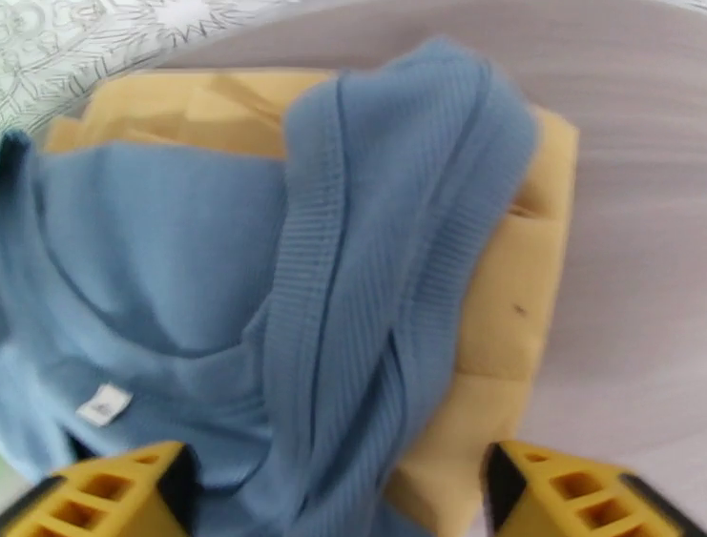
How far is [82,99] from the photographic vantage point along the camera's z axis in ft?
0.62

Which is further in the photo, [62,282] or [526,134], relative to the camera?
[62,282]

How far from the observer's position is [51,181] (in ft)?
0.43

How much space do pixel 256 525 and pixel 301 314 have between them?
6.5cm

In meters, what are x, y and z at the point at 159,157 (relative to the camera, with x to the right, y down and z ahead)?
(-0.065, -0.037, 0.119)

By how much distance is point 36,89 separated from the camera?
177 millimetres

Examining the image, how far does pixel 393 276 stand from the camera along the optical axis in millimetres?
80

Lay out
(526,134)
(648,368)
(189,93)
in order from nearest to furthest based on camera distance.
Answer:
(526,134)
(648,368)
(189,93)

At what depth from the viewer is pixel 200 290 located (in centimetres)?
11.1

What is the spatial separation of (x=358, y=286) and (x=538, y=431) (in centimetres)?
8.7

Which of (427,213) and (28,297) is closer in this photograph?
(427,213)

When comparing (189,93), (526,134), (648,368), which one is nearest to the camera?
(526,134)

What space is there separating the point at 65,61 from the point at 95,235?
140 millimetres

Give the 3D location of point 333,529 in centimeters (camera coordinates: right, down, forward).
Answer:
(-0.4, 6.0, 7.8)

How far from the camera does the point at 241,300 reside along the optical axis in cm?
10.8

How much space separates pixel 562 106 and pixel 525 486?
4.80 inches

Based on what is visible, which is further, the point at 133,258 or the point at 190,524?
the point at 133,258

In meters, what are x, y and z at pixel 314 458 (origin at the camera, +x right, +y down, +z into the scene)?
(-0.009, 0.042, 0.081)

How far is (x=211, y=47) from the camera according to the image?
16.0 centimetres

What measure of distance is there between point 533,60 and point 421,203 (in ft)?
0.31

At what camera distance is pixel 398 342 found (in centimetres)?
8.1

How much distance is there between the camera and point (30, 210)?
4.99 inches

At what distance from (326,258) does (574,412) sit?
0.10m
